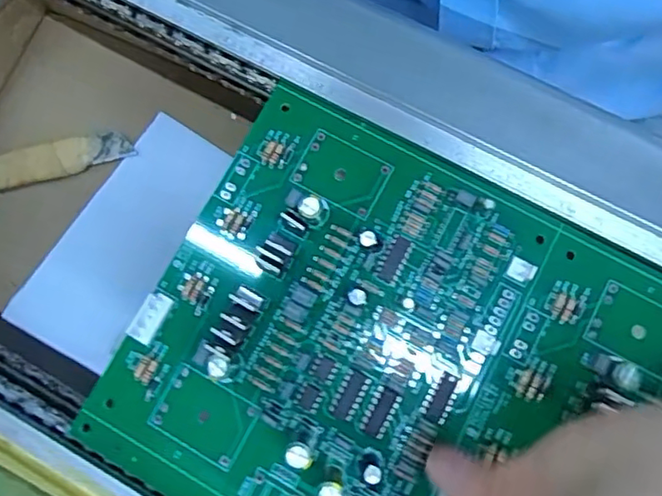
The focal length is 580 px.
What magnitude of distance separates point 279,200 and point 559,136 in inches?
4.47

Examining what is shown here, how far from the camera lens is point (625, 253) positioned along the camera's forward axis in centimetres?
23.3

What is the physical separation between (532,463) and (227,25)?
0.652ft

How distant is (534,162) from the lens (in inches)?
8.85

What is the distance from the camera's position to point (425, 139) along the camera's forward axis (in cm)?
23.5

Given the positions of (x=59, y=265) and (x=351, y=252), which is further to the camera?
(x=59, y=265)

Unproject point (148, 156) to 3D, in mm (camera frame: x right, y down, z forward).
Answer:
(-110, -56, 349)

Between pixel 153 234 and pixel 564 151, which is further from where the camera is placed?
pixel 153 234

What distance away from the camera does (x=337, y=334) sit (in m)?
0.233

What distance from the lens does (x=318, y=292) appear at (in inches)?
9.22

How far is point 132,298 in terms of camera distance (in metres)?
0.352

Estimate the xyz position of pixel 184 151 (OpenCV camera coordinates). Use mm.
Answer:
(-90, -60, 354)

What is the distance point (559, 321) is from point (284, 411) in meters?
0.112

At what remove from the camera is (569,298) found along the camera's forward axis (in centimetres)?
23.1

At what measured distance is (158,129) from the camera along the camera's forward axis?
1.143 ft

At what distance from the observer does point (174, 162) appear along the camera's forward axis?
0.353m

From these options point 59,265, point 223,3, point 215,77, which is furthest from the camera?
point 59,265

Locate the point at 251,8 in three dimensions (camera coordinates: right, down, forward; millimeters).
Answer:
(-35, -103, 243)

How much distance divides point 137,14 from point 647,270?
24.2 cm

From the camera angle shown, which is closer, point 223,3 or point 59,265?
point 223,3

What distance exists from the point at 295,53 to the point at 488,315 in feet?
0.434

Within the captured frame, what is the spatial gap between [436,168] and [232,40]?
0.102 meters

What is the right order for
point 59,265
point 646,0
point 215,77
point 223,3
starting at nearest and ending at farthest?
point 646,0 → point 223,3 → point 215,77 → point 59,265
